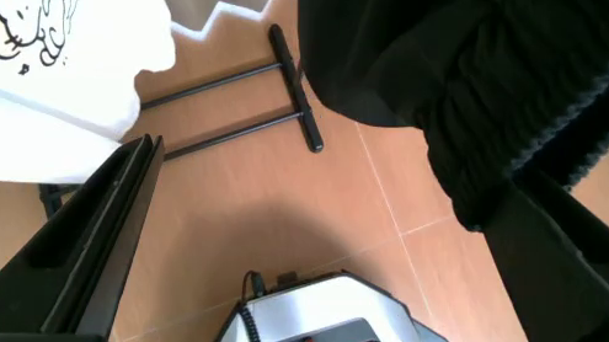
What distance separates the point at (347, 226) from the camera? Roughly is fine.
around 115 cm

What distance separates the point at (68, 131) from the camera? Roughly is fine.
around 52 cm

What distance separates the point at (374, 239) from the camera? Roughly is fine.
around 115 cm

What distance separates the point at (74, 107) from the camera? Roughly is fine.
around 56 cm

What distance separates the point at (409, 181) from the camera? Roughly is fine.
around 118 cm

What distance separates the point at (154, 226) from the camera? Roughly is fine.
around 108 cm

